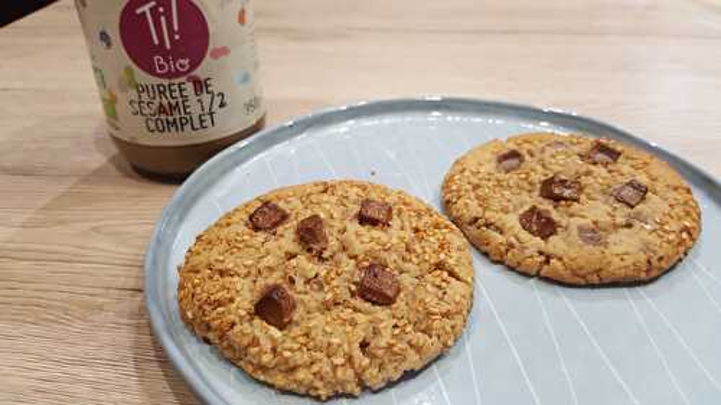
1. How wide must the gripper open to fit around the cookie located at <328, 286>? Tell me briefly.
The cookie located at <328, 286> has a width of 100 mm.
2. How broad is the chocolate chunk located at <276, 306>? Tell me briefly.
Edge to edge, the chocolate chunk located at <276, 306> spans 14 mm.
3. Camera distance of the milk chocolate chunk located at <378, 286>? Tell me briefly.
From the lens, the milk chocolate chunk located at <378, 286> is about 316 mm away.
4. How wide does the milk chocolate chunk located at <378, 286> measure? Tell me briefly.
Edge to edge, the milk chocolate chunk located at <378, 286> spans 14 mm.
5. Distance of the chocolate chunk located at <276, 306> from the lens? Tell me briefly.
In camera coordinates, the chocolate chunk located at <276, 306> has a depth of 308 mm.
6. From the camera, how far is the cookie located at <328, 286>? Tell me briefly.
Along the camera's viewing axis, the cookie located at <328, 286> is 320 mm out.
